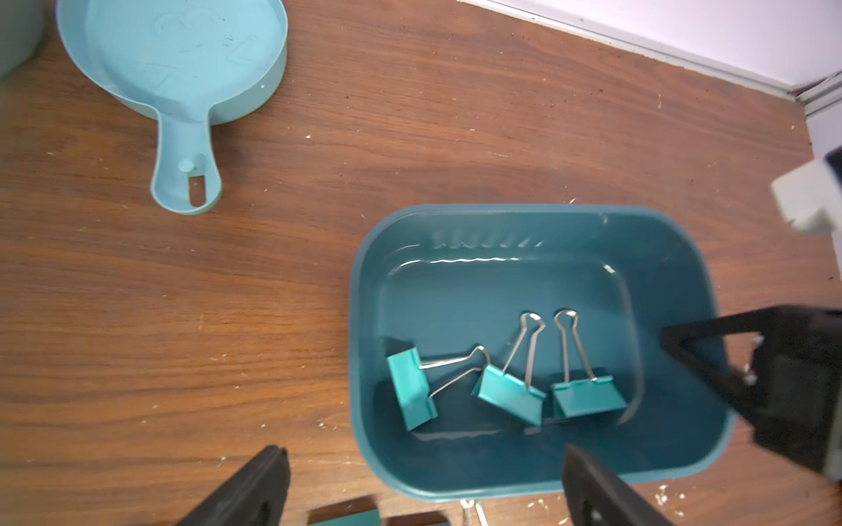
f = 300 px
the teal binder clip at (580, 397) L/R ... right
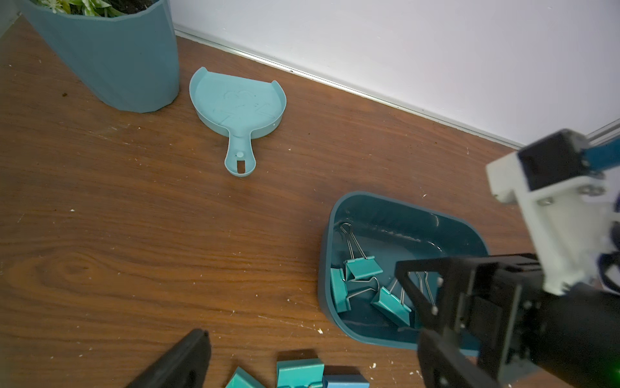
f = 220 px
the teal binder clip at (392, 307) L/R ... right
